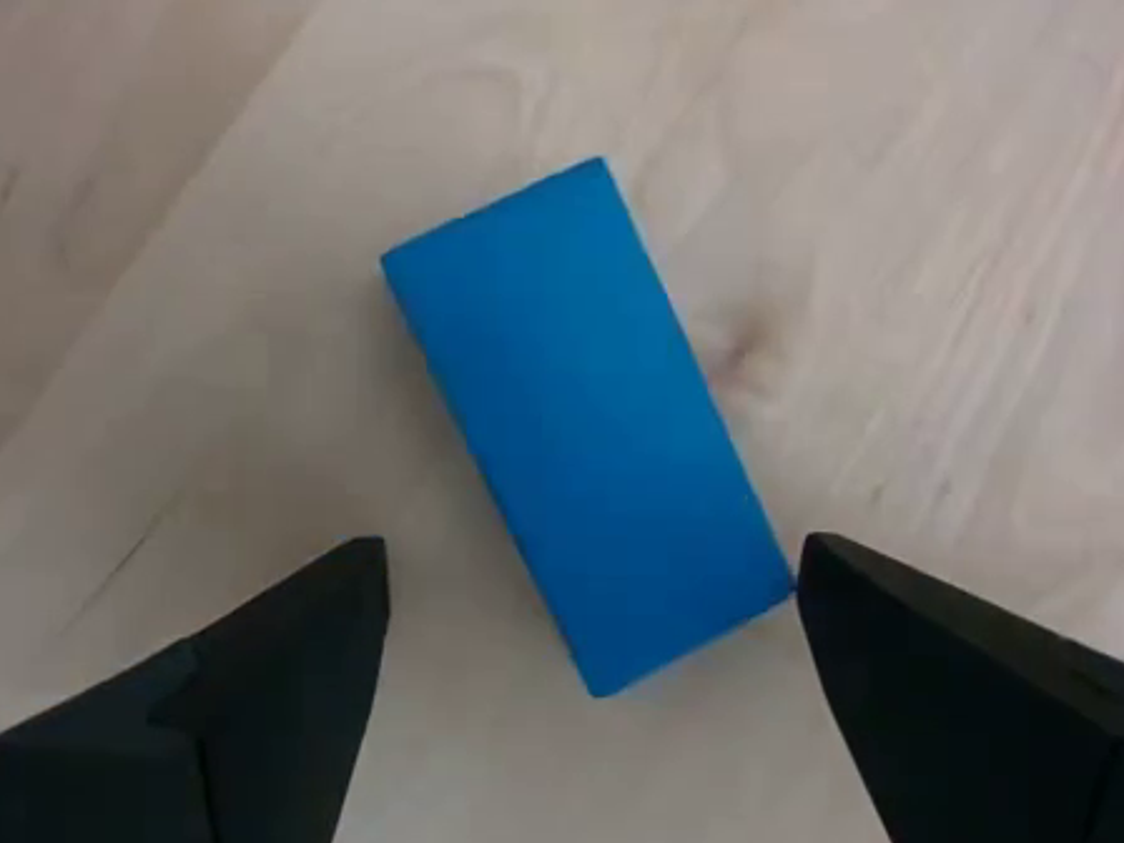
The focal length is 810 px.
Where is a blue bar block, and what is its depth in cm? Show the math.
Position in the image: (580, 425)
Edges: (489, 207), (694, 649)
Span in the image = √((694 − 489)² + (649 − 207)²) = 487 px
Physical span ≈ 5.7 cm
Distance from the camera = focal length × physical span / span in the image = 810 × 5.7 / 487 = 9.5 cm
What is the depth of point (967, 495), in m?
0.115
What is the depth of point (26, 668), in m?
0.102
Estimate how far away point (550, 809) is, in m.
0.111
